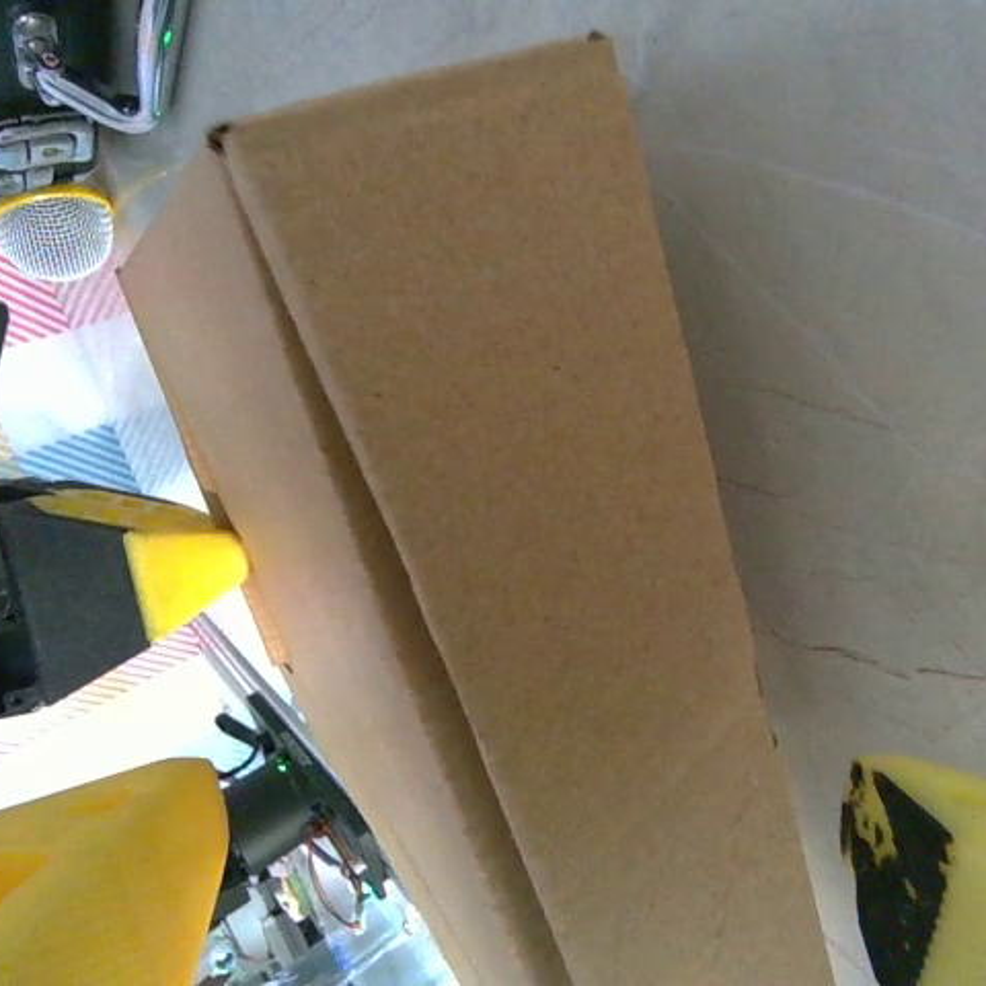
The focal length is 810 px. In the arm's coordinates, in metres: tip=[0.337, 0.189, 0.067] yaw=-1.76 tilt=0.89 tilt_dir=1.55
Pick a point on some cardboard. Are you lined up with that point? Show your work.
Cardboard: at (397, 292)
Going straight down, the gripper lands at: (531, 800)
Error right in the image: about -0.017 m
Error up in the image: about 0.057 m
Image right, in the arm's axes = (cos(yaw), sin(yaw)) = (cos(-1.76), sin(-1.76)) = (-0.188, -0.982)
Image up, in the arm's axes = (-sin(yaw), cos(yaw)) = (0.982, -0.188)
Move = error right * image right + error up * image up = -0.017 * (-0.188, -0.982) + 0.057 * (0.982, -0.188) = (0.059, 0.006) m
Target = tip + move = (0.337, 0.189) + (0.059, 0.006) = (0.396, 0.195) m
Distance to move = sqrt(0.059^2 + 0.006^2) = 0.059 m
Lined up (within 0.02 m)? 0.059 >= 0.02, so no
